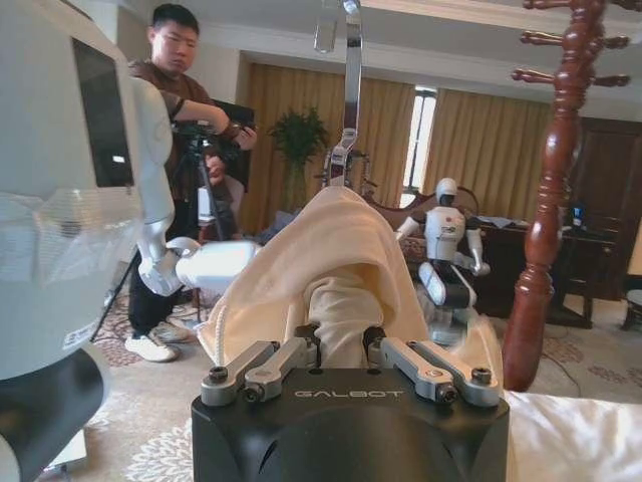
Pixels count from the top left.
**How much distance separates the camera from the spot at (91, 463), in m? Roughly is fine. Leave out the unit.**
1.3

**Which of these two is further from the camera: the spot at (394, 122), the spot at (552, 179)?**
spot at (394, 122)

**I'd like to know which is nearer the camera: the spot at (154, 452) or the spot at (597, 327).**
spot at (154, 452)

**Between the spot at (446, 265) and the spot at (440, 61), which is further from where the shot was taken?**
spot at (440, 61)

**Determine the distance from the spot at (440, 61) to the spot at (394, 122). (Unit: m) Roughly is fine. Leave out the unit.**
0.9

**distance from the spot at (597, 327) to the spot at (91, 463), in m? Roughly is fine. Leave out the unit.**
3.9

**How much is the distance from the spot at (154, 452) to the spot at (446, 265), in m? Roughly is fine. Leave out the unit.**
2.2

